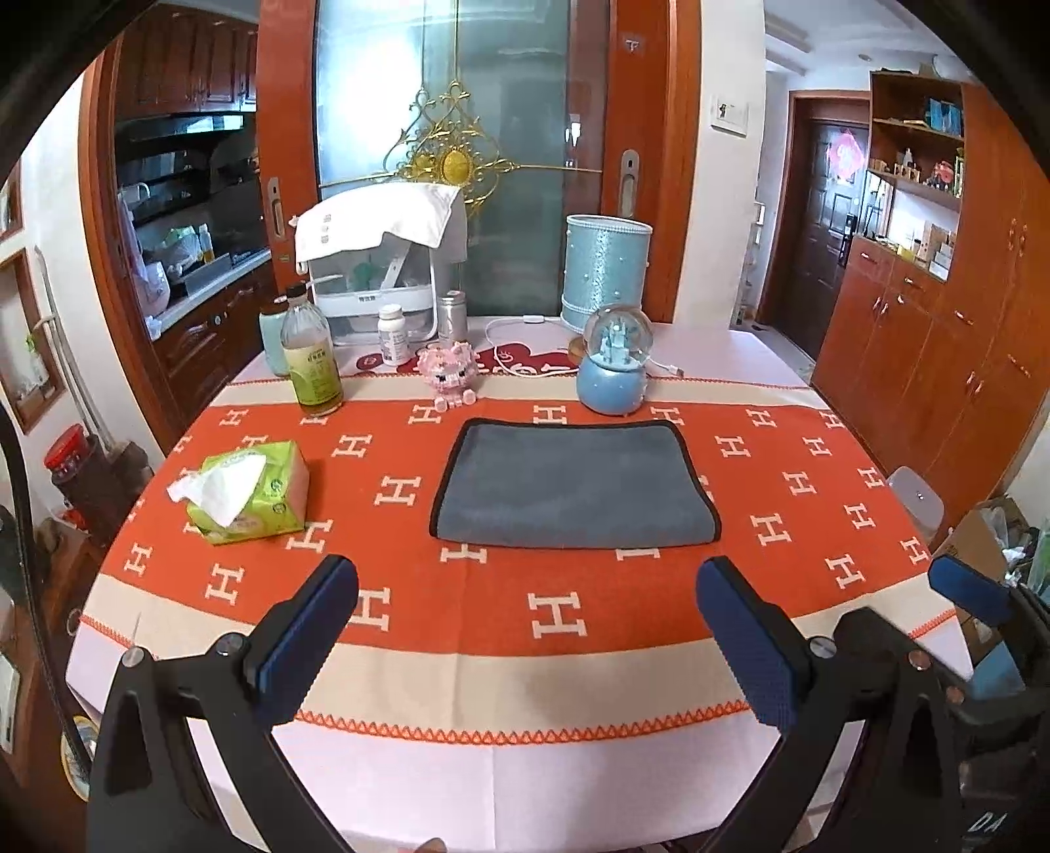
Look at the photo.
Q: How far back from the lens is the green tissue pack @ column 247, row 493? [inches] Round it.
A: Roughly 13 in.
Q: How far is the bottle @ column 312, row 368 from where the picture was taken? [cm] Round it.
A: It's about 50 cm away.
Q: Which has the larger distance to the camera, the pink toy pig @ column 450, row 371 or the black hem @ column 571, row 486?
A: The pink toy pig is farther.
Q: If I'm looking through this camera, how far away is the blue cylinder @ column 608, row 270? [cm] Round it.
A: Roughly 55 cm from the viewpoint.
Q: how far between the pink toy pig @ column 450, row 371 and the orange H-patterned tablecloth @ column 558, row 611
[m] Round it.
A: I'd say 0.35 m.
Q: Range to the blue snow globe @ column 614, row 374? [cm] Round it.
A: Looks like 53 cm.
